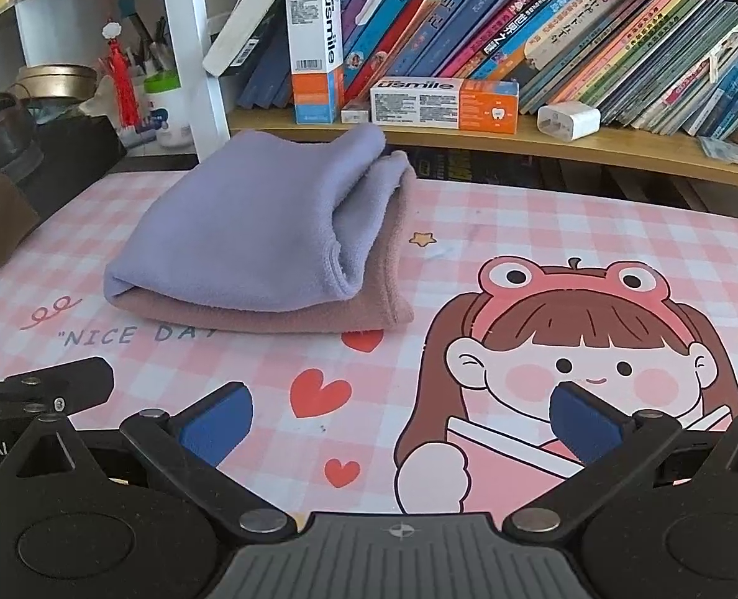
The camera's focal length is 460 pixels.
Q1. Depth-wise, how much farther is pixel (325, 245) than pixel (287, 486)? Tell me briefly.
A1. Pixel (325, 245) is 1.3 inches farther back.

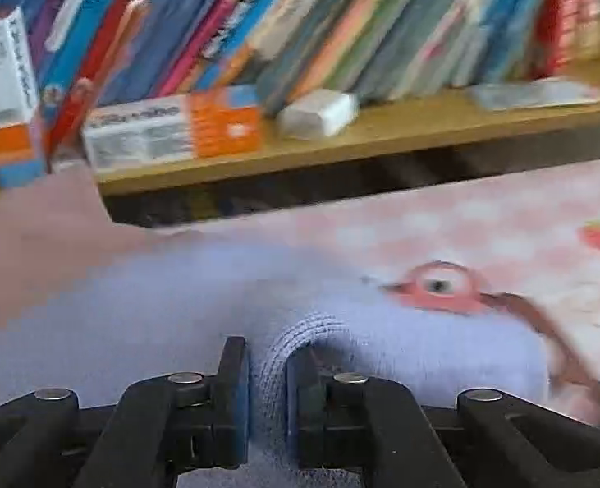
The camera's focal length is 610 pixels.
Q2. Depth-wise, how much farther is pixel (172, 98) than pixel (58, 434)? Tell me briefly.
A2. Pixel (172, 98) is 16.6 inches farther back.

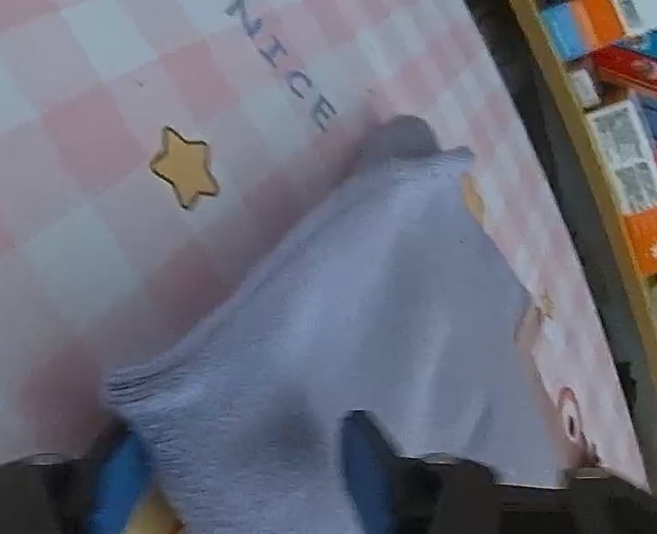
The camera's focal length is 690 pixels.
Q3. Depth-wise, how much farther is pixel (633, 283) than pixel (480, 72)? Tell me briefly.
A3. Pixel (633, 283) is 3.3 inches farther back.

